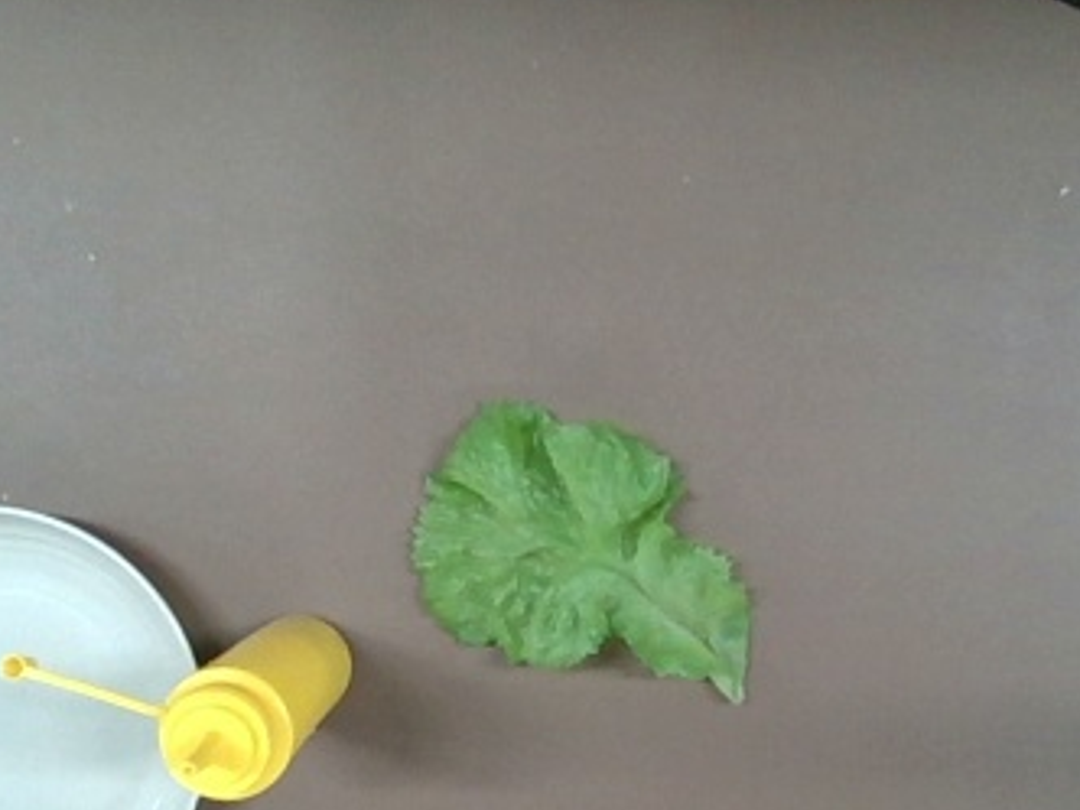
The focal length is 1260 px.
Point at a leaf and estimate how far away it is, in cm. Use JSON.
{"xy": [551, 557], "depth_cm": 55.7}
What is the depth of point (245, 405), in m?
0.566
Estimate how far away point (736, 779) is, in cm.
58.1
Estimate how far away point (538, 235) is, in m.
0.556
